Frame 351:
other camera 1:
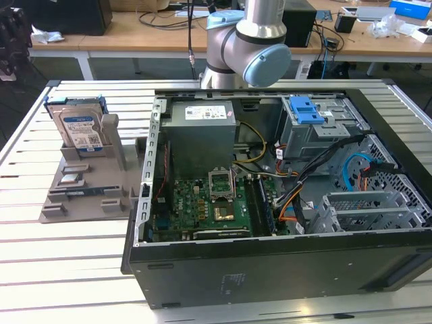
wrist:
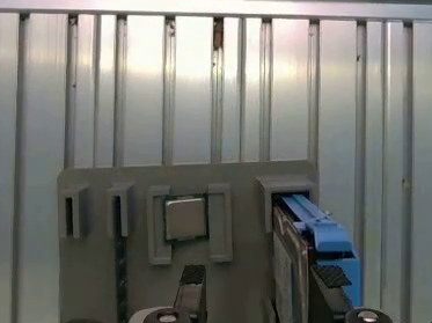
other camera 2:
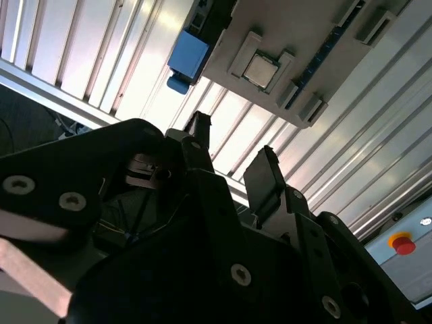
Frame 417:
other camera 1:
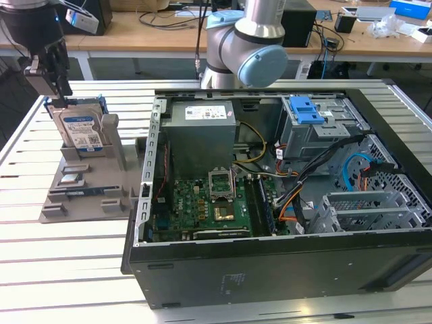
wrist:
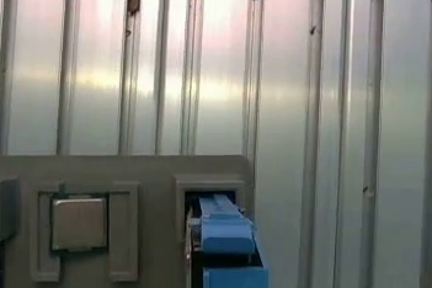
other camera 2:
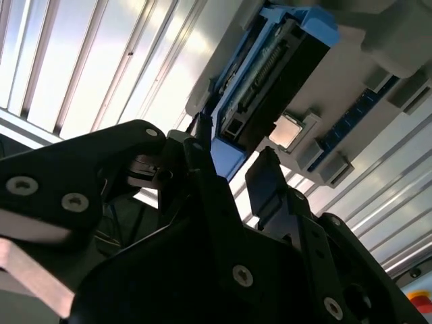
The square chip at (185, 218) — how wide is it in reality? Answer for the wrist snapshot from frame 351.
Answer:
About 3.2 centimeters, judging by the image.
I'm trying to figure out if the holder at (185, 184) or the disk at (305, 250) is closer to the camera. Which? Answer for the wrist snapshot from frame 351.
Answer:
The disk is nearer the lens.
